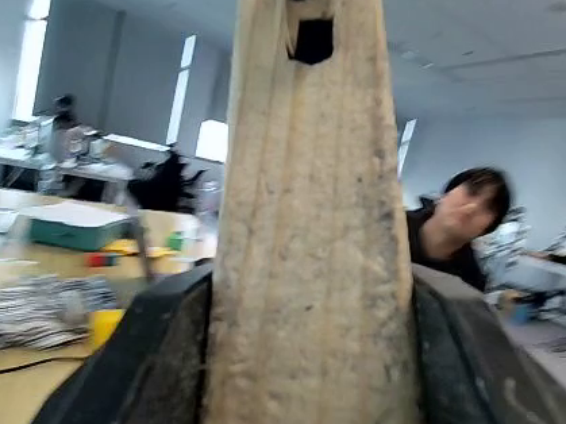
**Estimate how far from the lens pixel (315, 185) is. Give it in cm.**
8.6

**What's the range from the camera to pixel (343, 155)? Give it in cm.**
8.8

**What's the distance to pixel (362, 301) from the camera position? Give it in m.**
0.076

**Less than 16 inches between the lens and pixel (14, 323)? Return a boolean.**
false

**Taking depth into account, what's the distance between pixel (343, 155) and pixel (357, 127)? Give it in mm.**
8

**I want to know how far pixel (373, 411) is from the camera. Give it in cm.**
6.9

